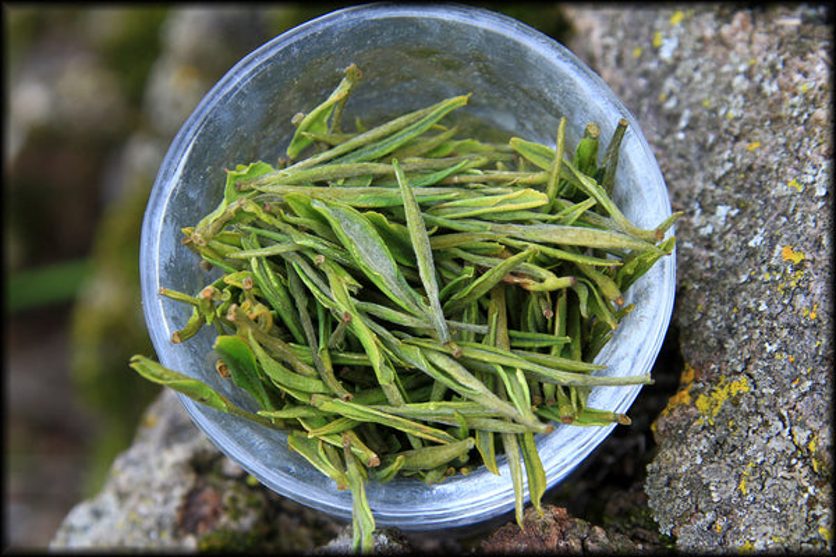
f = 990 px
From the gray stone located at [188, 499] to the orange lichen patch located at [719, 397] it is 7.8 cm.
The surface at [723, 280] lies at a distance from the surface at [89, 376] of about 12.2 cm.
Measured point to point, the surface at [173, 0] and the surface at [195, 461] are 10.4 cm apart.
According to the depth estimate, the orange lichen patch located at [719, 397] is 12.8 cm from the camera.
